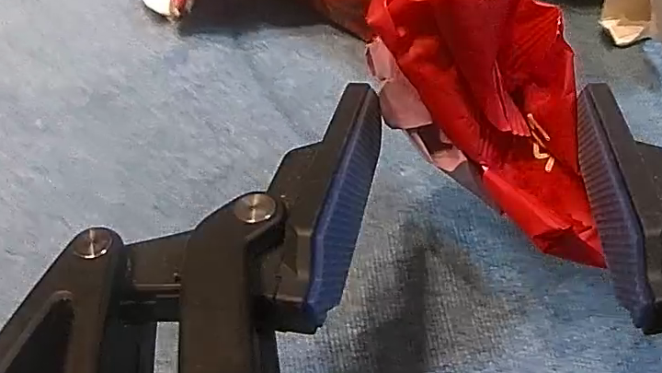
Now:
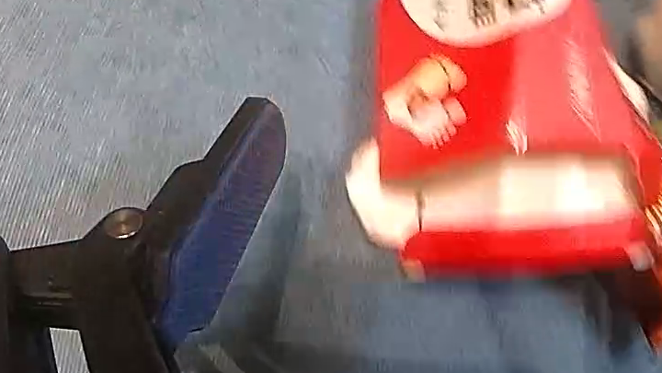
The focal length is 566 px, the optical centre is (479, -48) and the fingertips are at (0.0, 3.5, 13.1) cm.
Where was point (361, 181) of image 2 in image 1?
out of view
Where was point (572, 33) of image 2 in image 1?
out of view
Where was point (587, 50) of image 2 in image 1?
out of view
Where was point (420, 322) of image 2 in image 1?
[192, 61]
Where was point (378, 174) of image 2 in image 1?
out of view
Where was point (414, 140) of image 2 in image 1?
out of view
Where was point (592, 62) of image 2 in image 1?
out of view
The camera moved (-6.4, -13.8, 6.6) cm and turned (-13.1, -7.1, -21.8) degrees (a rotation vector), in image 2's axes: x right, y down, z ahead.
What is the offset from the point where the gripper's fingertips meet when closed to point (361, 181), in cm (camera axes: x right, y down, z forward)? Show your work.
Same point in image 1: out of view, so can't triangulate
Estimated depth ~ 14.1 cm
Right of the camera ~ -3.2 cm
Down from the camera ~ 6.2 cm
Offset = (right, down, depth) - fingertips = (-3.2, 6.2, 14.1) - (0.0, 3.5, 13.1) = (-3.2, 2.7, 1.0) cm
Would closing now pinch that exact spot? no
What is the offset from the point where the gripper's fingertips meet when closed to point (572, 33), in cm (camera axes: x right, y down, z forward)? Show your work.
Same point in image 1: out of view, so can't triangulate
Estimated depth ~ 14.5 cm
Right of the camera = (x - centre x) * depth / focal length = (572 - 479) * 14.5 / 566 = 2.4 cm
Down from the camera = (y - centre y) * depth / focal length = (33 - (-48)) * 14.5 / 566 = 2.1 cm
Offset = (right, down, depth) - fingertips = (2.4, 2.1, 14.5) - (0.0, 3.5, 13.1) = (2.4, -1.4, 1.4) cm
Would closing now pinch that exact spot? no
